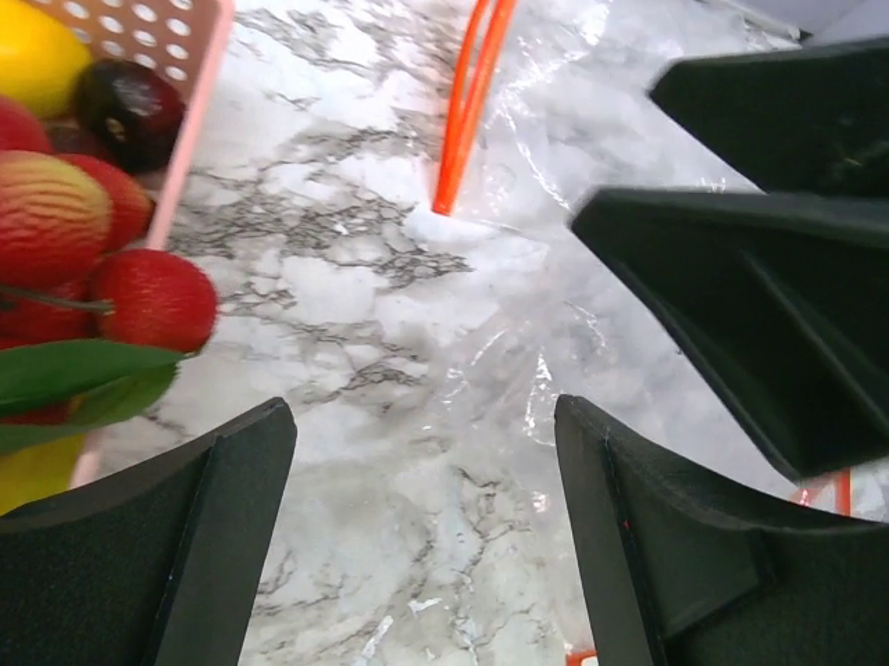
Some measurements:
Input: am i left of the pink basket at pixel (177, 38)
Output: no
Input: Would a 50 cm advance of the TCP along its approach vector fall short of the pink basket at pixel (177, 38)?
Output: no
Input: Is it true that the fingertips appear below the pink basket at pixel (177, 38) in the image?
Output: yes
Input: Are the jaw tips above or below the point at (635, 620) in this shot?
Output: above
